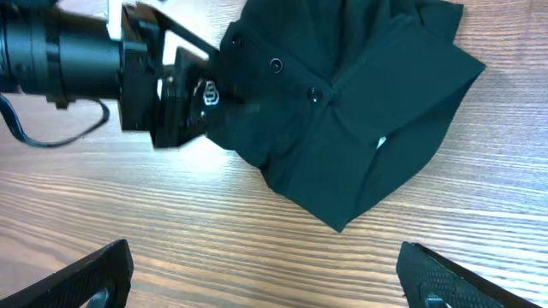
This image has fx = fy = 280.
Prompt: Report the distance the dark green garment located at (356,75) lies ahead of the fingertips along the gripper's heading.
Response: ~194 mm

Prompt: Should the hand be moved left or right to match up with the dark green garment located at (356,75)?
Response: right

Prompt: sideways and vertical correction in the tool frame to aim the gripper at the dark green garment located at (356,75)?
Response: right 78 mm; up 30 mm

